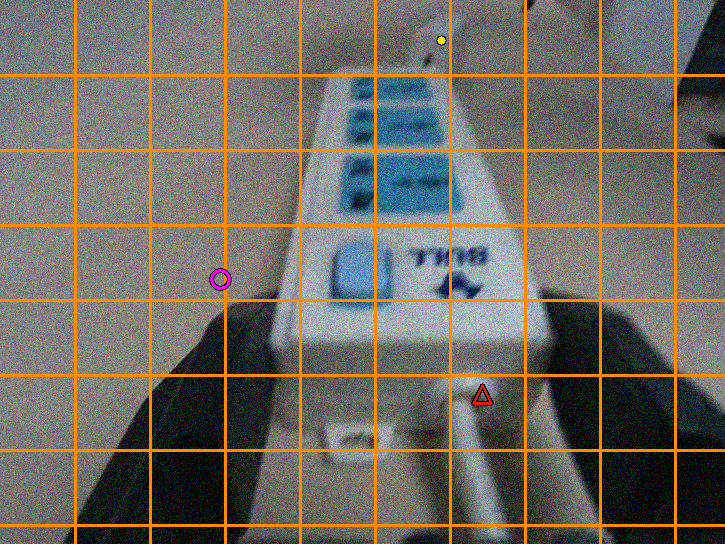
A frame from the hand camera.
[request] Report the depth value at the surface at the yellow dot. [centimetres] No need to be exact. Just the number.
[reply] 23
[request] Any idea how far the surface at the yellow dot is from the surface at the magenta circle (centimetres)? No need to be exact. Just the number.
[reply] 17
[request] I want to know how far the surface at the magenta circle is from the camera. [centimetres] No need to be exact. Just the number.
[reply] 15
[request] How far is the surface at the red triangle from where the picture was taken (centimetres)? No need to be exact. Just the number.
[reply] 9
